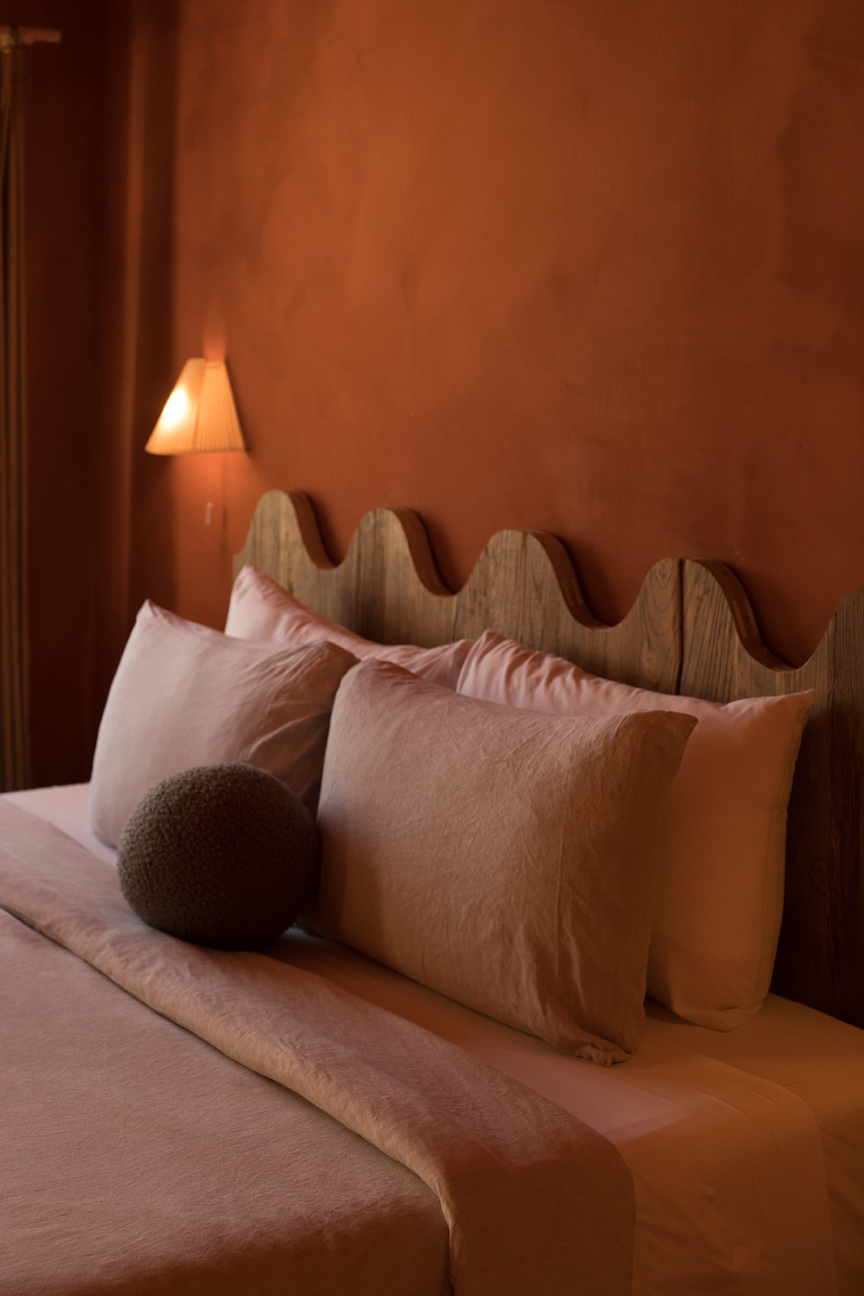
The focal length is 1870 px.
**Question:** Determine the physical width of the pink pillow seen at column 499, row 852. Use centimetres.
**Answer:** 60.3 cm

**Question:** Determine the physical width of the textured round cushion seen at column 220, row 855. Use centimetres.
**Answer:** 30.8 cm

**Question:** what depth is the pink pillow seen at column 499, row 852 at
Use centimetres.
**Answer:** 269.5 cm

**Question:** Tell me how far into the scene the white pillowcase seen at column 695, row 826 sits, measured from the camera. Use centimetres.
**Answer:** 279.7 cm

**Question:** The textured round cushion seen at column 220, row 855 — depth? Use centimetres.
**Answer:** 286.0 cm

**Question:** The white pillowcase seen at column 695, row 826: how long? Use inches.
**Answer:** 26.6 in

